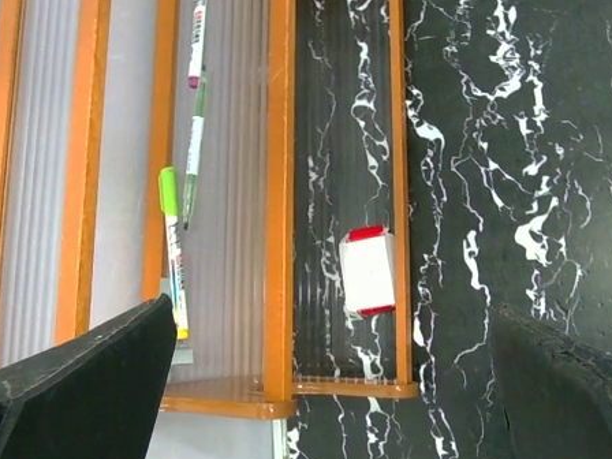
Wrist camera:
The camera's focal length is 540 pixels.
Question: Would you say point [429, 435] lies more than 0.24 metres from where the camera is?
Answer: Yes

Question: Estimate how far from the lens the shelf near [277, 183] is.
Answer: From the look of it, the shelf near [277, 183] is 0.392 metres from the camera.

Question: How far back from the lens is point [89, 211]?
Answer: The picture puts point [89, 211] at a depth of 0.296 metres.

